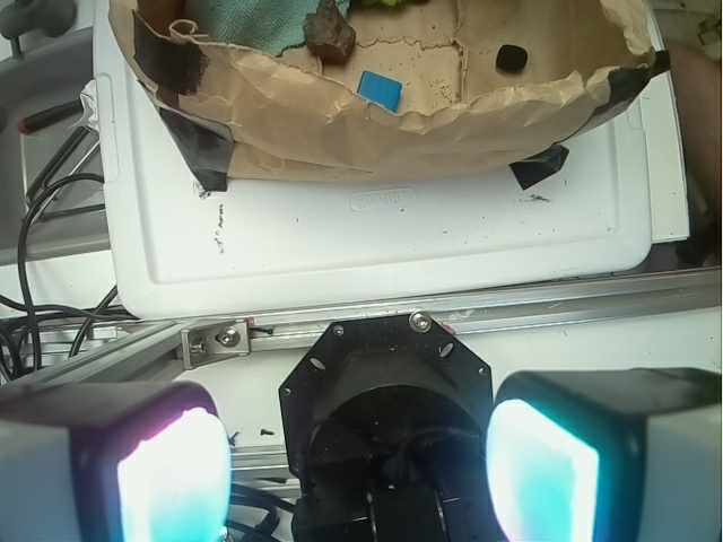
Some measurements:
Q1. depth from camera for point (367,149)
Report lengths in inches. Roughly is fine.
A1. 7 in.

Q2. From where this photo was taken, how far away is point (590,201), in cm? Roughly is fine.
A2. 28 cm.

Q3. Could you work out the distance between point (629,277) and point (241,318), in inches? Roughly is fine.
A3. 12 in.

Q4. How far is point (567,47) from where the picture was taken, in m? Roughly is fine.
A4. 0.24 m.

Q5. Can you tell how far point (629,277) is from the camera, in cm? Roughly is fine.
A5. 28 cm.

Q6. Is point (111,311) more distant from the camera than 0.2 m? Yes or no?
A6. Yes.

